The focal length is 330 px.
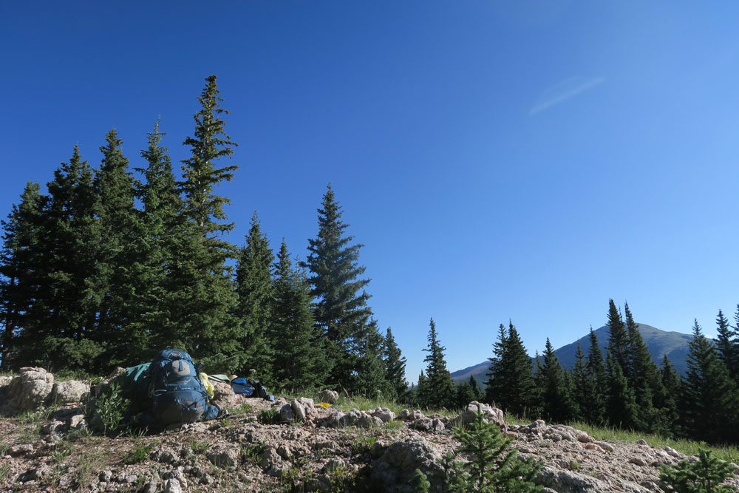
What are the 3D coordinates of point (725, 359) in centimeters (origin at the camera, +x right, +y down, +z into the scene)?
(5515, 1752, 5175)

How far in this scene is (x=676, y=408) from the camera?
45.6m

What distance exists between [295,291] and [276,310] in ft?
9.21

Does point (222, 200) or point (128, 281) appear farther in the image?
point (222, 200)

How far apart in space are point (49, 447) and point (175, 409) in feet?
6.16

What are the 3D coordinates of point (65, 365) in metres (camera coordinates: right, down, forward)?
(-14.19, 5.55, 15.58)

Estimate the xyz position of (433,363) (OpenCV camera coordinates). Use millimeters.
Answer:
(9225, 16850, 48188)

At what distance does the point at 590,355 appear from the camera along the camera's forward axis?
6394 cm

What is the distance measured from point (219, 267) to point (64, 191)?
1456 cm

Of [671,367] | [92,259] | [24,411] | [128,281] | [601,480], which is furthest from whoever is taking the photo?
[671,367]

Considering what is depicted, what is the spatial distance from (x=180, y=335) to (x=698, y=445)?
15929 mm

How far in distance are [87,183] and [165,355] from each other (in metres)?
21.4

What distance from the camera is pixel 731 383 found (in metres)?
38.9

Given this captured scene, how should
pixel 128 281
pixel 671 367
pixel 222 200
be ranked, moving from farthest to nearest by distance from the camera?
pixel 671 367
pixel 222 200
pixel 128 281

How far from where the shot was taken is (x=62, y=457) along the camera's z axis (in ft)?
16.5

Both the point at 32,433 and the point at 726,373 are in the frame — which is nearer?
the point at 32,433

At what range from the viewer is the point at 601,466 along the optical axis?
4855 millimetres

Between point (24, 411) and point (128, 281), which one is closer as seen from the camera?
point (24, 411)

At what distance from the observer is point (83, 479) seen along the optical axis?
14.8ft

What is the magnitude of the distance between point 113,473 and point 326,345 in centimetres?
2145

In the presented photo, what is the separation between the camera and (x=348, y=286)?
2945 centimetres

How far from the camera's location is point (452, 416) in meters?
7.19

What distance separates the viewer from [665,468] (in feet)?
13.2
